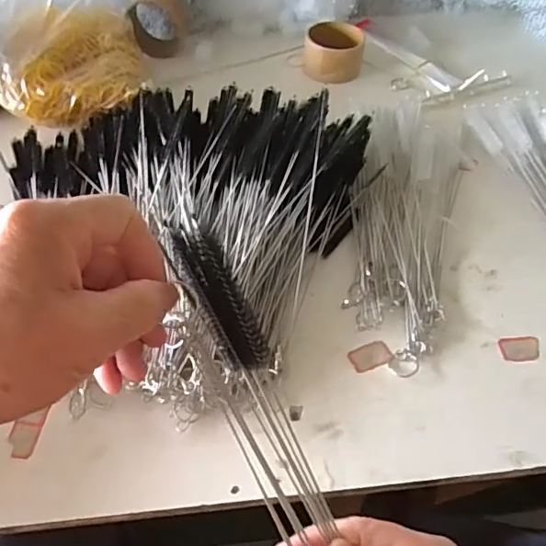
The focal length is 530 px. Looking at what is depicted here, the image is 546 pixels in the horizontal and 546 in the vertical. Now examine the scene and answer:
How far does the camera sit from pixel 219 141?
1.748 feet

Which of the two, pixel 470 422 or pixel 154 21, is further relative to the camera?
pixel 154 21

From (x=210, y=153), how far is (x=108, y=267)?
29.7 cm

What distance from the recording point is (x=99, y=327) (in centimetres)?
21.1

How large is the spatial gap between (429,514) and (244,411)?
22.17 inches

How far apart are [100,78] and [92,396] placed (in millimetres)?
365

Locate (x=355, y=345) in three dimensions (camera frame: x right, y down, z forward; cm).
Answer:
(7.2, 6.3, 46.5)

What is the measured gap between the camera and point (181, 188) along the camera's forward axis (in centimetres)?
51.4

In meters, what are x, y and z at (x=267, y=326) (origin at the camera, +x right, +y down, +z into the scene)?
(-0.004, 0.046, 0.455)

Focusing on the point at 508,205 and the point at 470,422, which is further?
the point at 508,205

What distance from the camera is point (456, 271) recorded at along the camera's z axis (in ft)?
1.678

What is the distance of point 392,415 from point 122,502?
0.707 ft

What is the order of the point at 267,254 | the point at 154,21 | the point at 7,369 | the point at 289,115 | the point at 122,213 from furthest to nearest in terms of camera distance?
the point at 154,21 → the point at 289,115 → the point at 267,254 → the point at 122,213 → the point at 7,369

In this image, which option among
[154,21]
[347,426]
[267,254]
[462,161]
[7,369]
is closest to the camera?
[7,369]

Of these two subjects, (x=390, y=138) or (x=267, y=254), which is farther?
(x=390, y=138)

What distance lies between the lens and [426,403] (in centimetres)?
43.2

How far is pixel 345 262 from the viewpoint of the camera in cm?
51.7

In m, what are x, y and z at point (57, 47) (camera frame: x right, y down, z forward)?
(-0.247, -0.259, 0.608)

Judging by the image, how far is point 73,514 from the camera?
375 mm

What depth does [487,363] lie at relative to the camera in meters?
0.453

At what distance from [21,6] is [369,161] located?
0.439 m

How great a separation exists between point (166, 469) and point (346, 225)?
0.287m

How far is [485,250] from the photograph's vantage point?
1.732 ft
